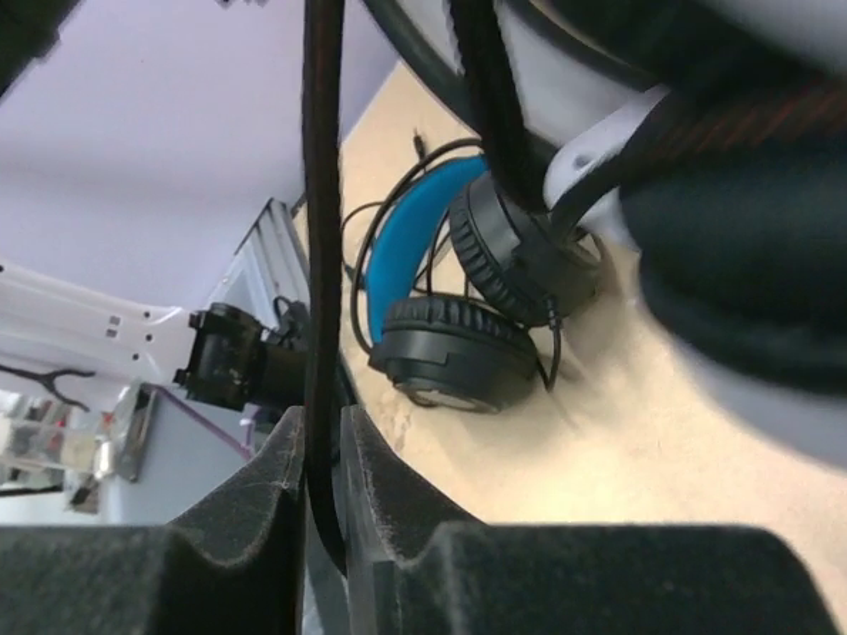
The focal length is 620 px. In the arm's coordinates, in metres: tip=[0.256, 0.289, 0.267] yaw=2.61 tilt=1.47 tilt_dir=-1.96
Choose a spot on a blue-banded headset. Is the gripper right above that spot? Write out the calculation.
Blue-banded headset: at (451, 352)
Spot straight below the gripper: (762, 543)
Gap right in the picture ≈ -0.097 m
Gap up in the picture ≈ 0.114 m
Picture right, in the arm's axes = (cos(yaw), sin(yaw)) = (cos(2.61), sin(2.61)) = (-0.862, 0.507)
Picture up, in the arm's axes = (-sin(yaw), cos(yaw)) = (-0.507, -0.862)
Move = gap right · picture right + gap up · picture up = -0.097 · (-0.862, 0.507) + 0.114 · (-0.507, -0.862) = (0.026, -0.147) m
Goal = tip + move = (0.256, 0.289) + (0.026, -0.147) = (0.282, 0.142) m
Distance to move = √(0.026² + (-0.147)²) = 0.149 m
Lined up (within 0.02 m)? 0.149 ≥ 0.02, so no
